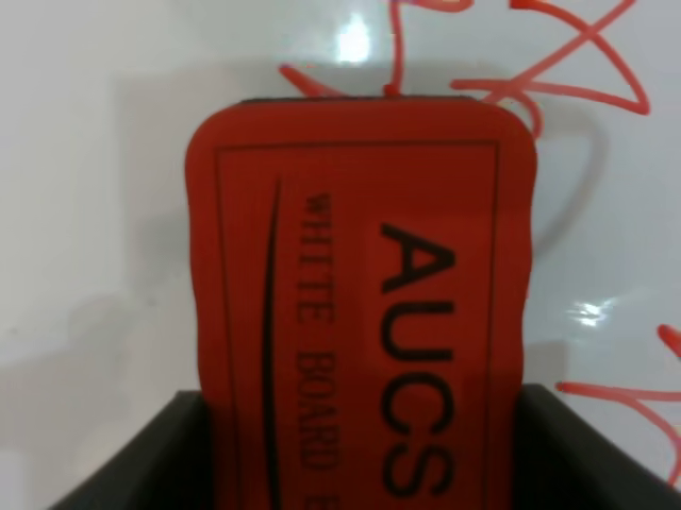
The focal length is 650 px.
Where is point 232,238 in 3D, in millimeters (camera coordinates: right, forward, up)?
(-18, 105, 3)

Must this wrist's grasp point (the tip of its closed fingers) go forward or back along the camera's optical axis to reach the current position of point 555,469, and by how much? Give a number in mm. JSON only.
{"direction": "back", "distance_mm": 25}

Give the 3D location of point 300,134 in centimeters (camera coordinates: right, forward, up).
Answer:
(-0.7, 10.2, 1.9)

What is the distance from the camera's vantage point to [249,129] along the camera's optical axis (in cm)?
10.2

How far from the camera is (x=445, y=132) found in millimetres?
102

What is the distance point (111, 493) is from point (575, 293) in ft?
0.48

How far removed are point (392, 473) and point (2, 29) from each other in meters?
0.14

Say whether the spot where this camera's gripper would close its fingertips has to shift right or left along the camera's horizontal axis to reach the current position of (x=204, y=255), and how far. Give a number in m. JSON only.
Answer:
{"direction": "left", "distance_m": 0.025}

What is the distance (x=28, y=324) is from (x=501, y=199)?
0.450 feet

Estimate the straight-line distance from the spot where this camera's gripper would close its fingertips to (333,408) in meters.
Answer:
0.01

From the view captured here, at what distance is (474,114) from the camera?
0.10 meters

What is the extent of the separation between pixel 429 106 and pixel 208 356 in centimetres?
5.4

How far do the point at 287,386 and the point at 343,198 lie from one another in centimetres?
3.3

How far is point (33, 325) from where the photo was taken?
0.18 metres

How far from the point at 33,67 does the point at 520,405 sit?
0.14 m

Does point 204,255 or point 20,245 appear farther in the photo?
point 20,245

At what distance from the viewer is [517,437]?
0.364 ft

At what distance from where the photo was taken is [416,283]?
0.11m

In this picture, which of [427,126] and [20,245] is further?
[20,245]

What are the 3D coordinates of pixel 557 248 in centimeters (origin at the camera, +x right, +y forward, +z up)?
(6.2, 18.8, 0.2)

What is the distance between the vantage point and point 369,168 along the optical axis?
10.3cm

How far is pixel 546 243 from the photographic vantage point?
18.7cm

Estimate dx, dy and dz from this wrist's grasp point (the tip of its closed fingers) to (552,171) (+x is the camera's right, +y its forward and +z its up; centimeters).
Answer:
(5.6, 6.0, 5.3)

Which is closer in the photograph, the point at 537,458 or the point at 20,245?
the point at 537,458

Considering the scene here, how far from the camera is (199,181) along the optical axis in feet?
0.34
